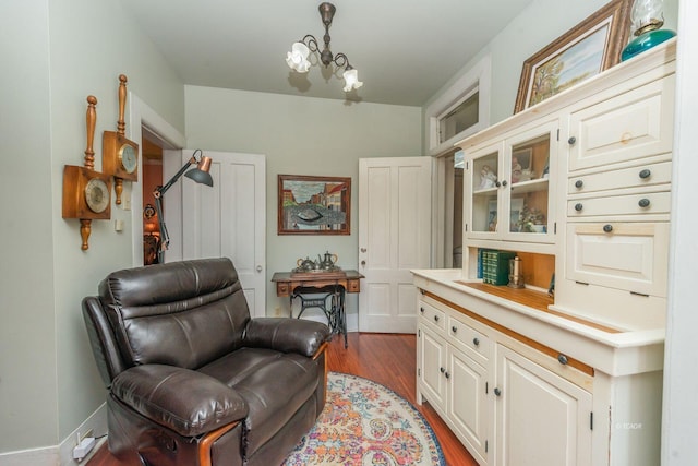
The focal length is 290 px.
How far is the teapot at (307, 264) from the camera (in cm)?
325.4
